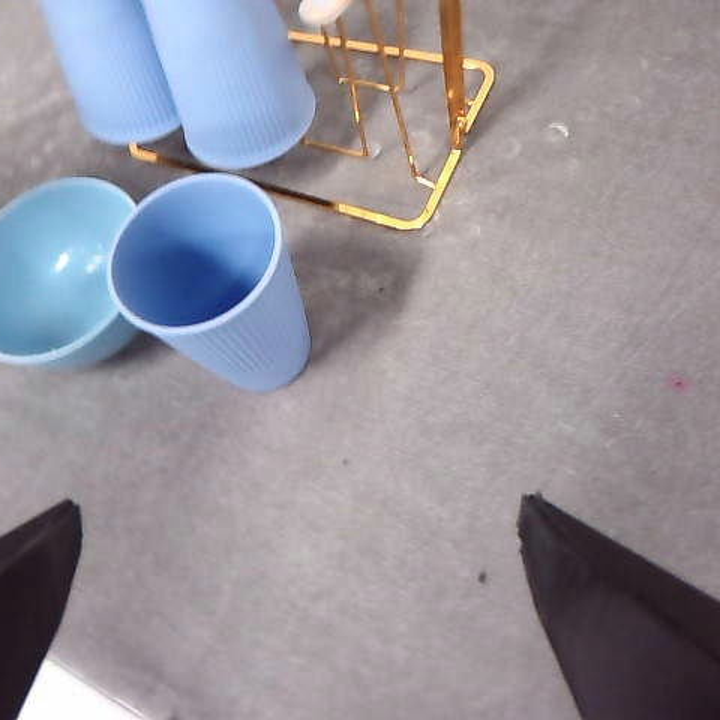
Operator: Edge to edge, how wide is the cup near 200,266 in cm? Just the number.
Robot: 9.9
Operator: Give me the direct distance from the cup near 200,266 to the bowl near 36,306. (in cm) Just the number.
Robot: 13.8
